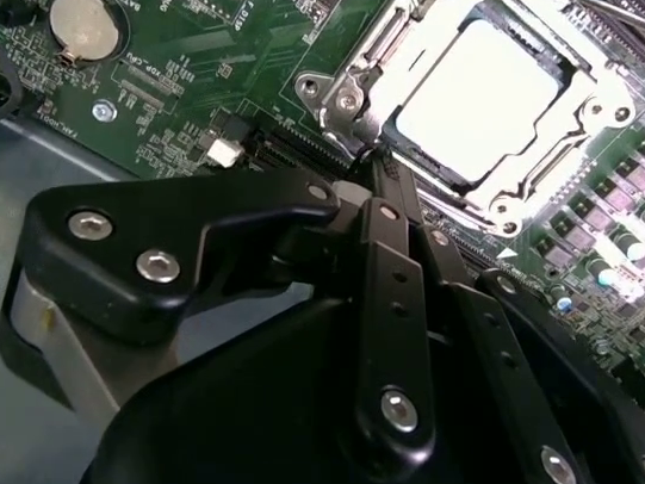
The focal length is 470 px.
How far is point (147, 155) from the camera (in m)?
0.170
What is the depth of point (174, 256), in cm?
7.6
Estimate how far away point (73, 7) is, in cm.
14.1
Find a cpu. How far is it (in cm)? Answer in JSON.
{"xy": [477, 91], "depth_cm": 15.4}
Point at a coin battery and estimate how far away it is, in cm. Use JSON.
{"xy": [85, 25], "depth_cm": 14.3}
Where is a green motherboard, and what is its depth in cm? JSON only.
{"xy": [243, 0], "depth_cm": 14.7}
